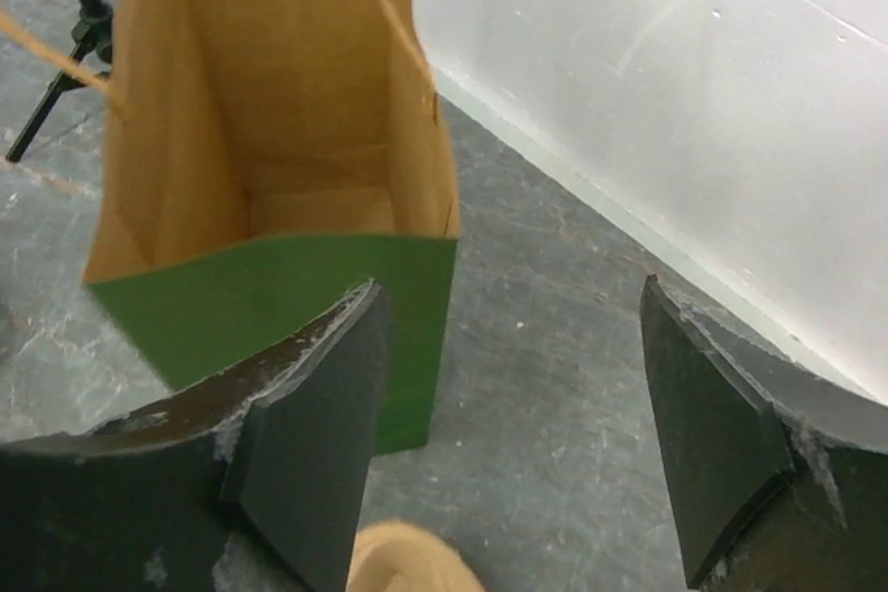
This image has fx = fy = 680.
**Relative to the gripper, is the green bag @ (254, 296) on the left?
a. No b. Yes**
b

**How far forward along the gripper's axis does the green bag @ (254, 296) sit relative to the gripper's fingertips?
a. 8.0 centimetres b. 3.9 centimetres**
b

